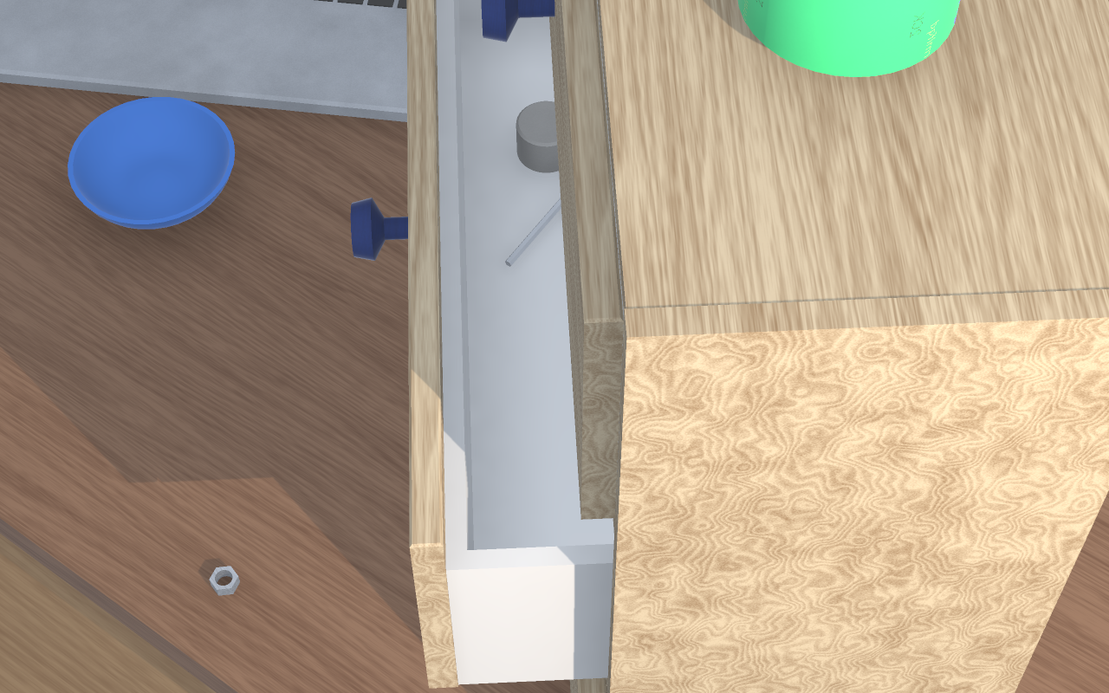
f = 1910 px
**how far the bowl located at <152, 162> from the nut located at <223, 573>
No need to be exact.**
roughly 28cm

**I'd like to know the distance between the surface at <1040, 582> and the cylinder located at <538, 137>. No need to be exact.**
That's roughly 35cm.

**In terms of distance from the camera, by what margin does the surface at <393, 63> exceed the nut located at <223, 573>? No need to be exact.**
The surface at <393, 63> is farther by 19cm.

